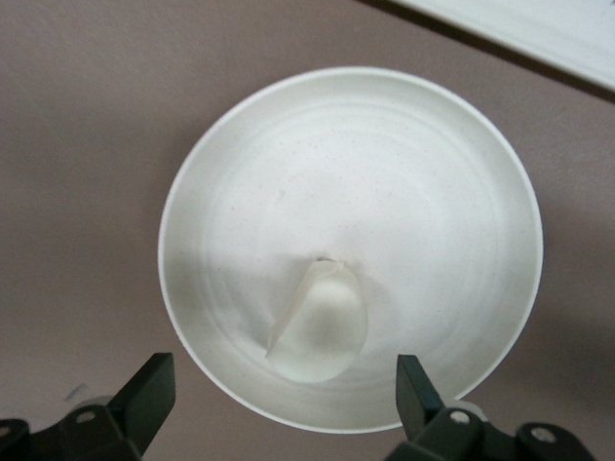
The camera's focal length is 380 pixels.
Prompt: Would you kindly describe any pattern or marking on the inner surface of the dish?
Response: It has faint circular rings and some tiny specks.

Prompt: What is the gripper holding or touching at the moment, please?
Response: Nothing, as far as can be seen.

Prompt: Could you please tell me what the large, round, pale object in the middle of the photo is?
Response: It is a round white plate or shallow dish.

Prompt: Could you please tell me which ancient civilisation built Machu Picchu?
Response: The Inca civilisation

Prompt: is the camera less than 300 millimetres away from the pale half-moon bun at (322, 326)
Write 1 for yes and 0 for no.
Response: 1

